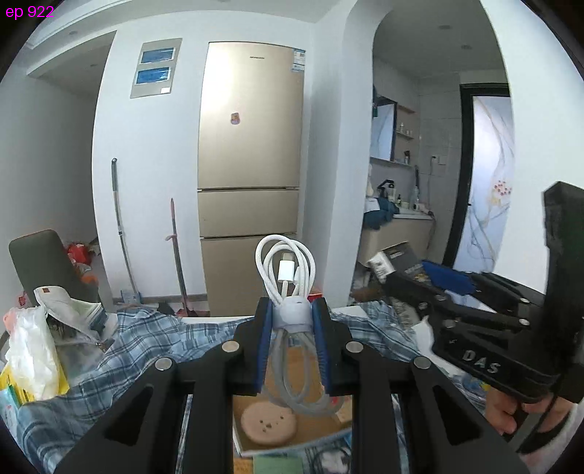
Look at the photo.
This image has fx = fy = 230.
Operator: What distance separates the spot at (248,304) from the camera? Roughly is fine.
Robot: Approx. 1.3 metres.
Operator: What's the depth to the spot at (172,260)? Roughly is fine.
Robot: Approx. 1.6 metres.
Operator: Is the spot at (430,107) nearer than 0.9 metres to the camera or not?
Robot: No.
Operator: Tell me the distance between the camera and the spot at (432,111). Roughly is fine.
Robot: Approx. 1.6 metres.
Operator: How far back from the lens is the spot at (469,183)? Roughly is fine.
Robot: Approx. 1.4 metres.
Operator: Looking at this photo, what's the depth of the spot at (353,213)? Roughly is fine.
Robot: Approx. 1.4 metres.
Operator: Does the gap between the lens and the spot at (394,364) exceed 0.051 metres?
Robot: Yes.
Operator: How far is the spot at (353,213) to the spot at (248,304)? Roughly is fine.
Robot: Approx. 0.9 metres.
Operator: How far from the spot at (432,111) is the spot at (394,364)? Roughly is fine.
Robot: Approx. 2.5 metres.
